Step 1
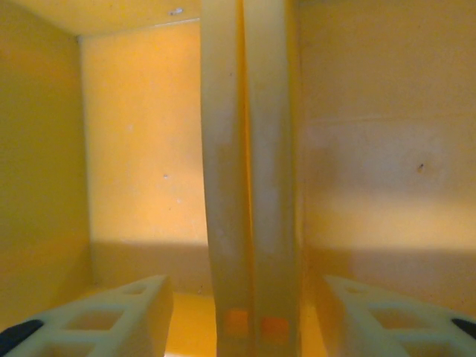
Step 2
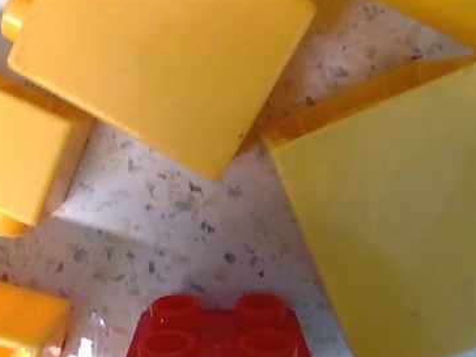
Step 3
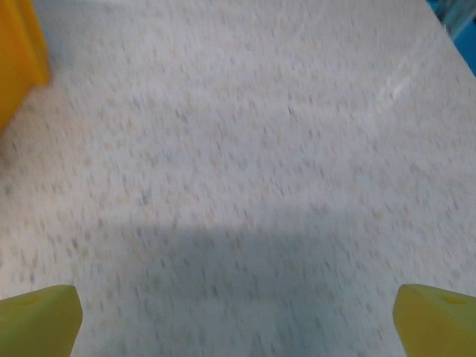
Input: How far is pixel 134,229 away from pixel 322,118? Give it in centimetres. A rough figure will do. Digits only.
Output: 17
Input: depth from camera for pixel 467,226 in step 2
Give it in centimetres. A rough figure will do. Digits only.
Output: 7
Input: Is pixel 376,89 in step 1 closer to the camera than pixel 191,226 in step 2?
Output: Nope
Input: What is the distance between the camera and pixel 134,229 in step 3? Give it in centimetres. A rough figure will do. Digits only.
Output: 17
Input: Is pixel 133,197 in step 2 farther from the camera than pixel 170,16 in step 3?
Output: Nope
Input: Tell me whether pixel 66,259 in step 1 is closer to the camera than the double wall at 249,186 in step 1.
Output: Nope
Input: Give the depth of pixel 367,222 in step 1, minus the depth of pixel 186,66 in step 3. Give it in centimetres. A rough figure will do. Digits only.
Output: -13
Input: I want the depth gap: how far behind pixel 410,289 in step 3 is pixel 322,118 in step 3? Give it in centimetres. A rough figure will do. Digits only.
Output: 17
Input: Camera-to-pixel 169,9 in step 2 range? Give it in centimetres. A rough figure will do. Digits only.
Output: 8
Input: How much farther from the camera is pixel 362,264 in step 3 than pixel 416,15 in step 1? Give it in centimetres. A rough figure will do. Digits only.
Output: 7
